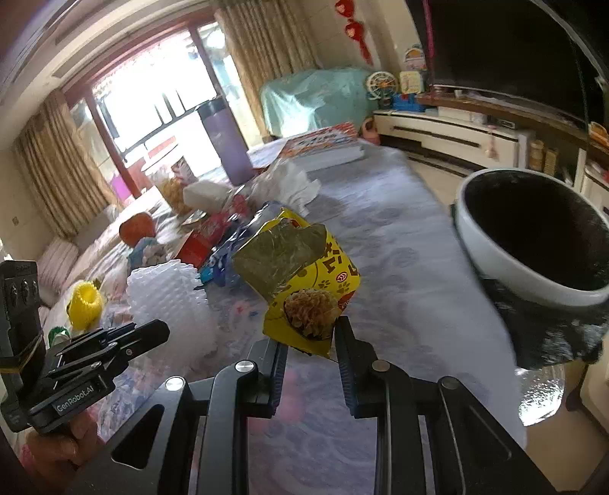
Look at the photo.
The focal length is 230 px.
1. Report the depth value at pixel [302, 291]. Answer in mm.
105 mm
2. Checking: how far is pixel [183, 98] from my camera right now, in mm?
2557 mm
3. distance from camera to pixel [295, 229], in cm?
10.1 cm
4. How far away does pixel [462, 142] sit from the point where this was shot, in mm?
1015 mm
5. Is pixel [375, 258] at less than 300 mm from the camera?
Yes
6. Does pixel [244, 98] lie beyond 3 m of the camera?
No
